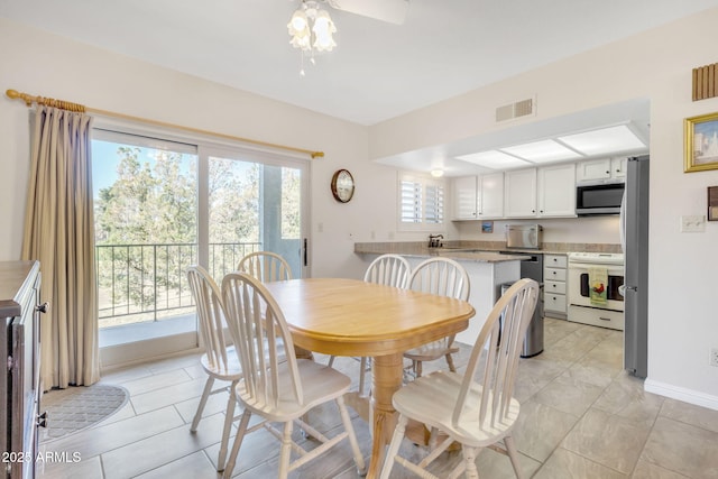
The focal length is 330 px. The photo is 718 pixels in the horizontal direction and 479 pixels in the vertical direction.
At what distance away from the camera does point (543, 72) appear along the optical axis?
2.66 metres

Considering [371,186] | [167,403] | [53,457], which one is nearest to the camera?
[53,457]

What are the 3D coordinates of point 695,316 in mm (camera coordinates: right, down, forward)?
(2173, 501, 2105)

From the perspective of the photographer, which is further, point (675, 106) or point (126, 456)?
point (675, 106)

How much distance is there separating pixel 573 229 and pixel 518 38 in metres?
3.24

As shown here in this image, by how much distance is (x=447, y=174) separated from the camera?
524 cm

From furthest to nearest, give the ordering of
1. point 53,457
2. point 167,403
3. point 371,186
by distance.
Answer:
point 371,186 > point 167,403 > point 53,457

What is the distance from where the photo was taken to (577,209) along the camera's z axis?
4.24 m

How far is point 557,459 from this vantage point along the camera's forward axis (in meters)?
1.58

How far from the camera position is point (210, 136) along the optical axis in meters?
3.01

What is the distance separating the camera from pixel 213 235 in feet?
10.2

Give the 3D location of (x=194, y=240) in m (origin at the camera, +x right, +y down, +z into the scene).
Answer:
(-1.52, 0.01, 3.01)

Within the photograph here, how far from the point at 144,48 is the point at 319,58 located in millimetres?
1325

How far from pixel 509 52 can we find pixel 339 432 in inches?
112

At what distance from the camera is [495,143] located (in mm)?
3318

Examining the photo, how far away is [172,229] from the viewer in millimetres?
2918

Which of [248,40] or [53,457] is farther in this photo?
[248,40]

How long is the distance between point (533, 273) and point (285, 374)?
3703mm

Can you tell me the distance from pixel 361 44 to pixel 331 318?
201cm

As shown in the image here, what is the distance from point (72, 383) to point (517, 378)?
3.27 m

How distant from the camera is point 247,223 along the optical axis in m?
3.29

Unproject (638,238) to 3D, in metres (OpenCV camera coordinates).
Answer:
(2.18, -0.01, 2.53)
